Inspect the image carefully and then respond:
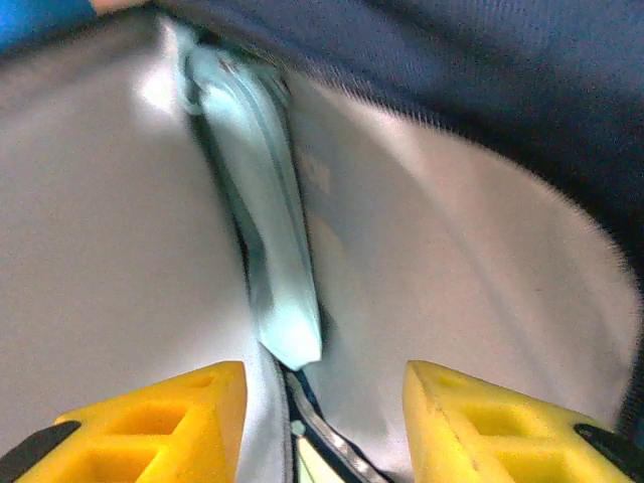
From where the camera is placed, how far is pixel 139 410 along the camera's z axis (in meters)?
0.070

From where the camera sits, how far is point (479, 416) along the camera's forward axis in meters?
0.071

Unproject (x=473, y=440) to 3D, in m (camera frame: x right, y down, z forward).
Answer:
(0.023, 0.030, 0.060)

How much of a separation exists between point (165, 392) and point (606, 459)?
0.072 metres

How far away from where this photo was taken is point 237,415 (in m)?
0.087

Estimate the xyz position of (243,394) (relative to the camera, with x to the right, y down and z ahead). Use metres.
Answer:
(-0.018, 0.036, 0.091)

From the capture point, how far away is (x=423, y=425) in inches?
3.09

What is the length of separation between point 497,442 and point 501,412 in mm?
13

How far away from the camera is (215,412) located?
0.231ft

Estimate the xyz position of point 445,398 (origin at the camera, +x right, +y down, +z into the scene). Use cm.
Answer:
(2.3, 2.9, 7.2)

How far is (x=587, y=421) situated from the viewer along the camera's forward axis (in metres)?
0.065

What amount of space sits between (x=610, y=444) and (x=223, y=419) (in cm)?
6.4

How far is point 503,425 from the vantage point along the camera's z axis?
0.072 m

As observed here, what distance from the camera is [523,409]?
69 mm

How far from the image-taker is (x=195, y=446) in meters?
0.060
